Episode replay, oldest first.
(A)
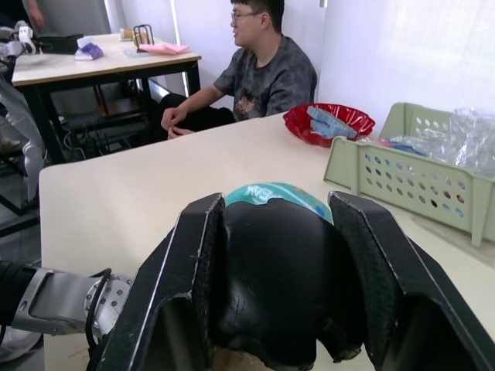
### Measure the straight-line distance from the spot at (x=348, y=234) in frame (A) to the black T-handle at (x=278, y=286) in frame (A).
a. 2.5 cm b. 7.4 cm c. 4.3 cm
a

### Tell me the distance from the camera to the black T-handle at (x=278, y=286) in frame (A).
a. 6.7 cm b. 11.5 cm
a

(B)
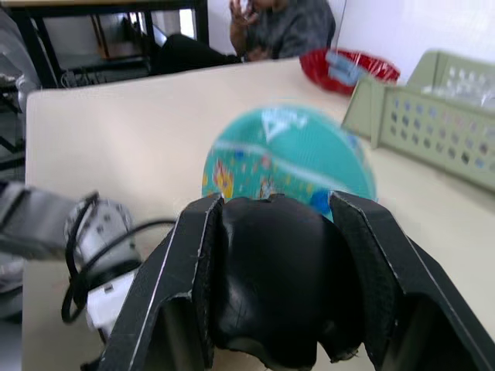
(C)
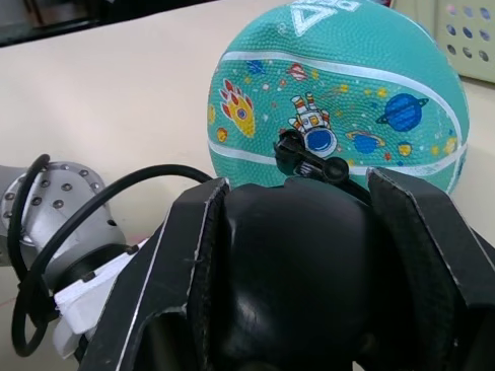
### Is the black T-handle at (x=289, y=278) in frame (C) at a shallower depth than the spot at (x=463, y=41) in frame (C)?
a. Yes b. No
a

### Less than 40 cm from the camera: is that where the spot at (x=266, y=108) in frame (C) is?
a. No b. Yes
b

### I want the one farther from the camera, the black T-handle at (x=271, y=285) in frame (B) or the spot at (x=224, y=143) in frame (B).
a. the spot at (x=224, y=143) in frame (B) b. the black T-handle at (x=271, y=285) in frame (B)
a

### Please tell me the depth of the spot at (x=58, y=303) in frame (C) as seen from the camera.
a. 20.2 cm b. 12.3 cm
a

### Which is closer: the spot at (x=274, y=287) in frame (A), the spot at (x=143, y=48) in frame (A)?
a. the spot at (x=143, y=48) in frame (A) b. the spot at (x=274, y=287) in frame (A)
b

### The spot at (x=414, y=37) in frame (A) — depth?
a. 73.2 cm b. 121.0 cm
a

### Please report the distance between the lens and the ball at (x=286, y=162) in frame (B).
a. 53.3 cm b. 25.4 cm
b

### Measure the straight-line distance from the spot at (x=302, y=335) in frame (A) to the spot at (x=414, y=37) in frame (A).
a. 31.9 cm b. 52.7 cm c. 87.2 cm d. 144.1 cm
c

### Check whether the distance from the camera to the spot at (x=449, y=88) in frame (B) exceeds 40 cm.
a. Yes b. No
a

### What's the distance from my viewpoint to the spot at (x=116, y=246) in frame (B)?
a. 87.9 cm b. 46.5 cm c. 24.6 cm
c

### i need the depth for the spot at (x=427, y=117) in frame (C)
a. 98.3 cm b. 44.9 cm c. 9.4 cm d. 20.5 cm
d

